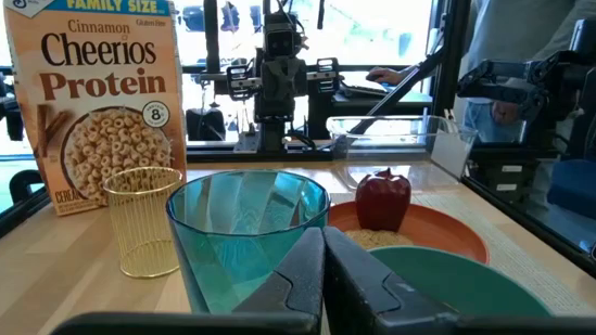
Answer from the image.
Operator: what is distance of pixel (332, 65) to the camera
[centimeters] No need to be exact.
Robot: 61 cm.
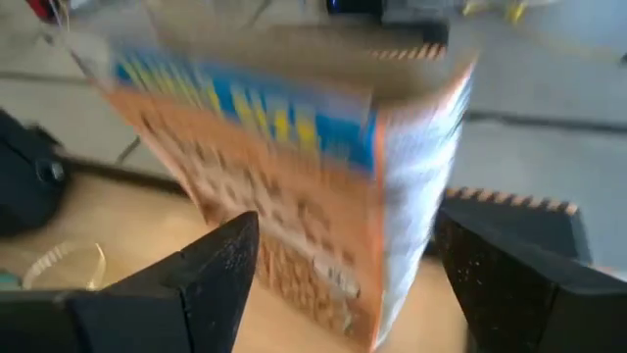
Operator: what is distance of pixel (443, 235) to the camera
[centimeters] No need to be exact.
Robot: 10 cm.
